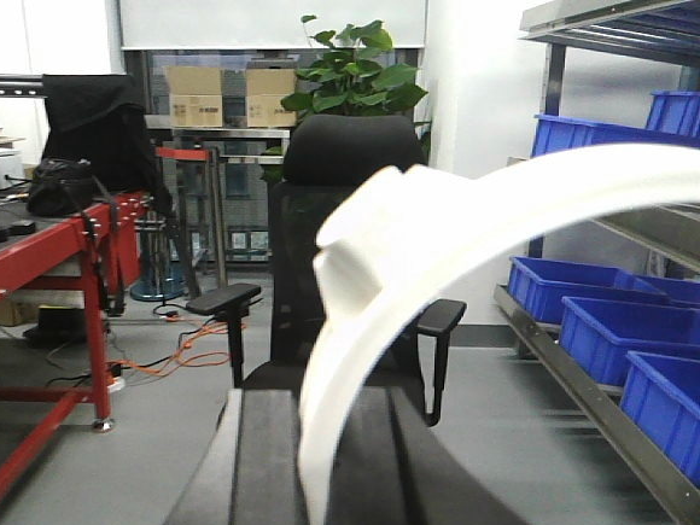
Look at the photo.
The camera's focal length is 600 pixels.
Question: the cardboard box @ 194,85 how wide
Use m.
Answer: approximately 0.25 m

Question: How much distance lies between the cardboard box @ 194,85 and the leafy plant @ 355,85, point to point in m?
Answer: approximately 0.79 m

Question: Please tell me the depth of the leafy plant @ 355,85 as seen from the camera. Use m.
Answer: approximately 2.93 m

